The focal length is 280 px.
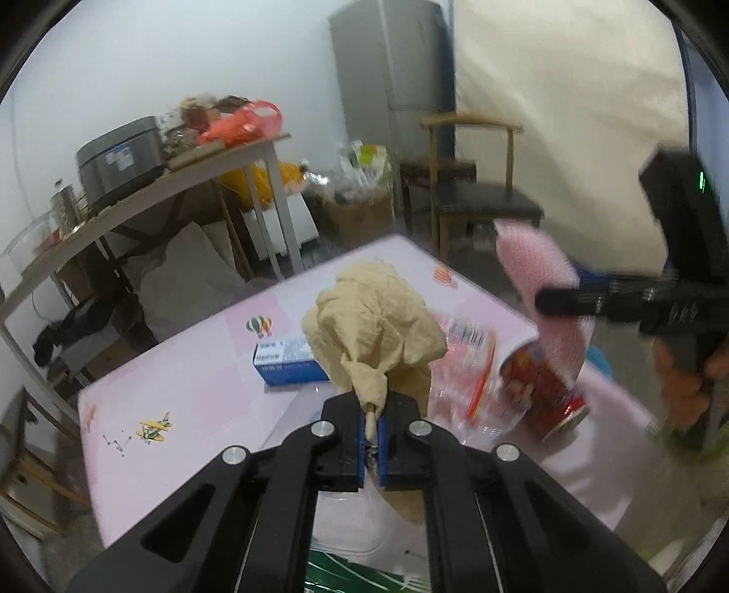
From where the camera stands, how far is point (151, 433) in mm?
262

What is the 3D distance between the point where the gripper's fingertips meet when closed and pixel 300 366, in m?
0.17

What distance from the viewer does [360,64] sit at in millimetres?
1296

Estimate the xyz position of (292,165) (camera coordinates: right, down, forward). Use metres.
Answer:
(-0.471, -0.913, 1.615)

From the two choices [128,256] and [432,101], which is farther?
[432,101]

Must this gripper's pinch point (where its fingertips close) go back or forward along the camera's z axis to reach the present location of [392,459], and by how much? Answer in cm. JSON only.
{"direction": "back", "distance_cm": 5.8}

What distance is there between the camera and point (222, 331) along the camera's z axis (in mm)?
400

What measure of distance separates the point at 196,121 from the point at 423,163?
107.4cm

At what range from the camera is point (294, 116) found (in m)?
1.59

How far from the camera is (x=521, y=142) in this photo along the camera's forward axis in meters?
1.14

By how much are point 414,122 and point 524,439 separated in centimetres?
174.9

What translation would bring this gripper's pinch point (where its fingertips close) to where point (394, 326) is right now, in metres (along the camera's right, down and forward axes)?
(0.013, -0.026, -0.010)

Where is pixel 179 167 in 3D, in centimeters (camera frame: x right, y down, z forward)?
(-45.5, -34.0, 51.6)

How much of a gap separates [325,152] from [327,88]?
515 mm

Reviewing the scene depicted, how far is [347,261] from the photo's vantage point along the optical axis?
0.50 metres

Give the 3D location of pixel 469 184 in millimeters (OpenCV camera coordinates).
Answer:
(430, -503, 1027)

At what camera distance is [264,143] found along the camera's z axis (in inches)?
22.83

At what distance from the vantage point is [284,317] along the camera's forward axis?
405mm

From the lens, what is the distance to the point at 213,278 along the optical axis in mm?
1143

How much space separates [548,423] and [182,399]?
0.42 metres

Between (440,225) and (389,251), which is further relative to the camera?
(440,225)

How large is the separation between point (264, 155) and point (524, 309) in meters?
1.06

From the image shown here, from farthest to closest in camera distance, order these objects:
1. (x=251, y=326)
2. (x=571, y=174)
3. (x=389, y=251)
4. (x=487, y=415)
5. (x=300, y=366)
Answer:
(x=571, y=174) → (x=389, y=251) → (x=251, y=326) → (x=300, y=366) → (x=487, y=415)

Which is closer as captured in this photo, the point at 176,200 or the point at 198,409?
the point at 198,409

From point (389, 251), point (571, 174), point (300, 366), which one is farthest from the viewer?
point (571, 174)

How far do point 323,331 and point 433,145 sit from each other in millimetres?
1128

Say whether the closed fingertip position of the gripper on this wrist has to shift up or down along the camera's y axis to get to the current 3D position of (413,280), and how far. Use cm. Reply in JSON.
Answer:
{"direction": "up", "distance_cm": 7.4}
